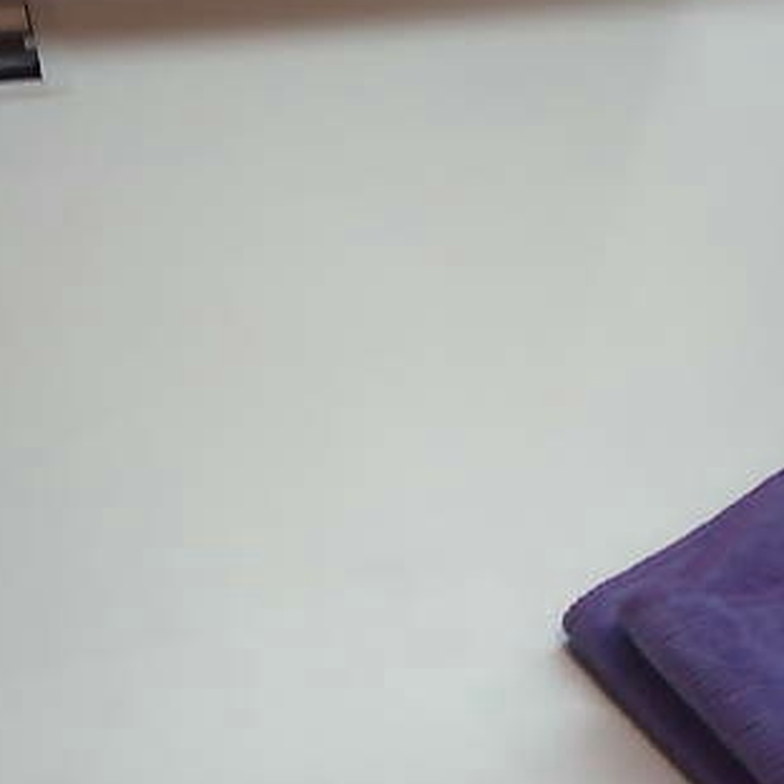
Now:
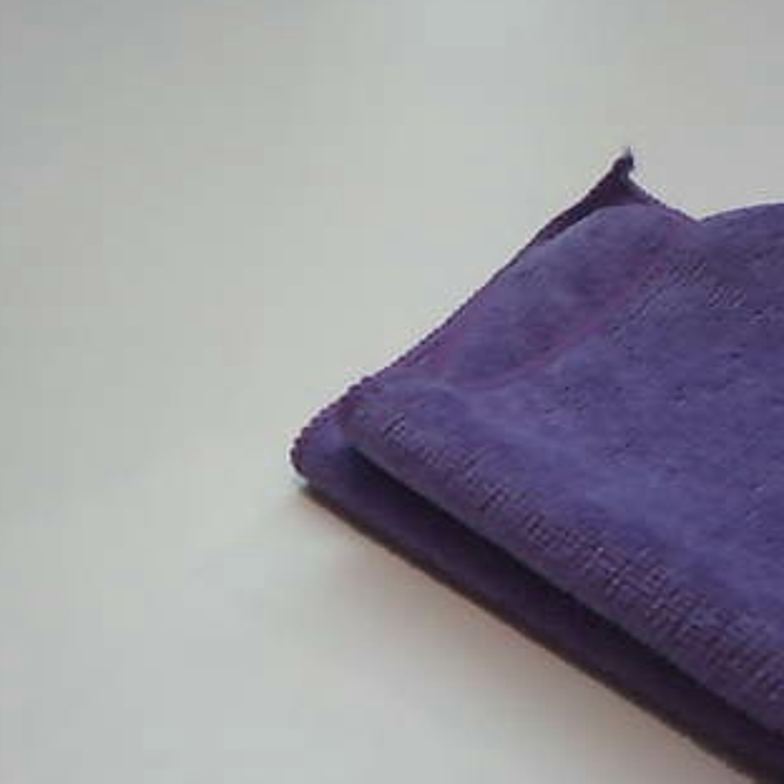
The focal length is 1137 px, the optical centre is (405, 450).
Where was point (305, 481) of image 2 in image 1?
[567, 638]
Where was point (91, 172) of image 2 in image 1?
[415, 288]
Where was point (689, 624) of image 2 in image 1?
out of view
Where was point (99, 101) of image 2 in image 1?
[428, 217]
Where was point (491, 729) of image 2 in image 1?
out of view
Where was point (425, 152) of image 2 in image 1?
[714, 333]
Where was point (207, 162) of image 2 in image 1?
[516, 299]
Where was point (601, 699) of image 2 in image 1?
out of view
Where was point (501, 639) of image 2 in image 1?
out of view
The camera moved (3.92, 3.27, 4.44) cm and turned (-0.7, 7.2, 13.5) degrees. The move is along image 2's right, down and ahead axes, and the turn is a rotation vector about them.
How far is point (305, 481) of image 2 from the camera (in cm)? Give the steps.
Same point in image 1: (567, 638)
Lens distortion: small
With the camera's turn undone = (567, 638) rotated by (0.7, -7.2, -13.5) degrees = (461, 596)
Disparity in x = 461 - 305 = 156 px
Pixels from centre = 461 - 405 = 56 px
Depth = (focal length * move right - pixels from centre * move ahead) / disparity = (1137 * 3.92 - 56 * 4.44) / 156 = (4457.04 - 248.64) / 156 = 4208.4 / 156 = 27.0 cm
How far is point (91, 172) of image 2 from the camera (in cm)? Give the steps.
Same point in image 1: (415, 288)
Lens distortion: small
With the camera's turn undone = (415, 288) rotated by (0.7, -7.2, -13.5) degrees = (232, 291)
Disparity in x = 232 - 91 = 141 px
Pixels from centre = 232 - 405 = -173 px
Depth = (focal length * move right - pixels from centre * move ahead) / disparity = (1137 * 3.92 - (-173) * 4.44) / 141 = (4457.04 - (-768.12)) / 141 = 5225.16 / 141 = 37.1 cm
